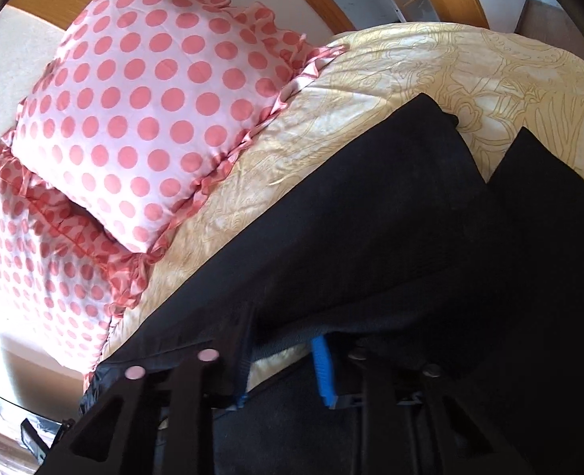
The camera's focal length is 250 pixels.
<question>Please compute the straight-line distance between the spot at pixel column 78, row 286 and the spot at pixel column 245, row 95. (Unit: cm) Just the number.</question>
<answer>41</answer>
<question>how far away is the spot at pixel column 479, row 181 from the spot at pixel column 263, row 153
(Unit: cm) Just the number.</question>
<answer>20</answer>
<question>I need the actual distance from the spot at pixel column 311, row 119 to the spot at pixel column 88, row 138, not the on-screen one. (Unit: cm) Just the number.</question>
<answer>27</answer>
<question>Looking at this photo, is the spot at pixel column 479, row 181 or the spot at pixel column 260, row 132 farther from where the picture was taken?</question>
<answer>spot at pixel column 260, row 132</answer>
<question>Work out how far the spot at pixel column 263, row 153 is from the camera's viewpoint. (Unit: cm) Just the number.</question>
<answer>24</answer>
<question>Which object lies further away from the lens, the spot at pixel column 88, row 138 or the spot at pixel column 78, row 286?</question>
<answer>spot at pixel column 78, row 286</answer>
<question>Is the gap between the camera and the spot at pixel column 311, row 119 smaller than 10 centimeters? Yes or no?</question>
<answer>no</answer>
<question>Does the spot at pixel column 245, row 95 sit beyond the 10 centimeters mark from the camera? Yes or no?</question>
<answer>yes</answer>
